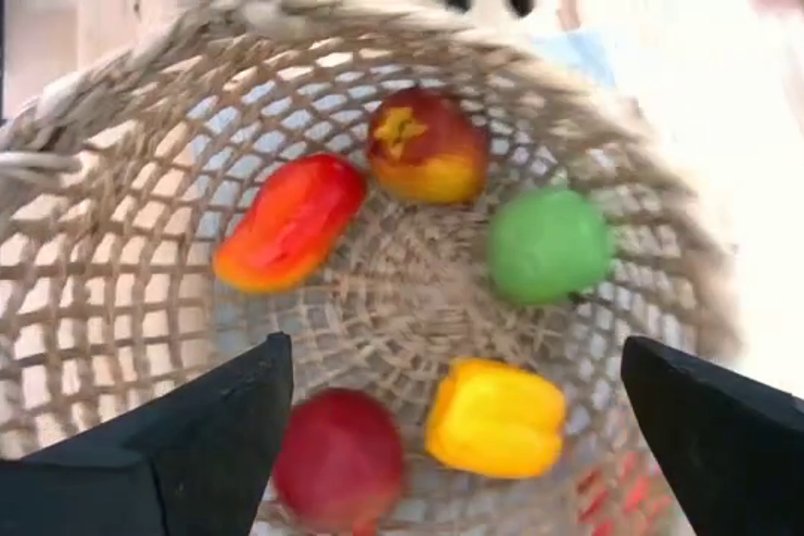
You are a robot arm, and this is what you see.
[request] Measured from the camera's view, what's the offset of the green apple at pixel (547, 244) from the red-orange mango at pixel (289, 224) in left/right, up/down and forward/back? (Unit: centimeters) Use signs: + is right and up and forward.
[reply] [15.6, -1.3, 0.1]
[request] Which way, left or right, should the red-yellow apple at pixel (428, 145) be dragged across the image to reach the red-orange mango?
[reply] left
[request] Are the robot's fingers to the left of the yellow pepper? Reply YES or NO.
[reply] YES.
[request] Is the robot hand farther left than the red apple at pixel (338, 456)? Reply YES or NO.
[reply] NO.
[request] Toward the red apple at pixel (338, 456) in the image: is the red-orange mango moved up or down?
[reply] down
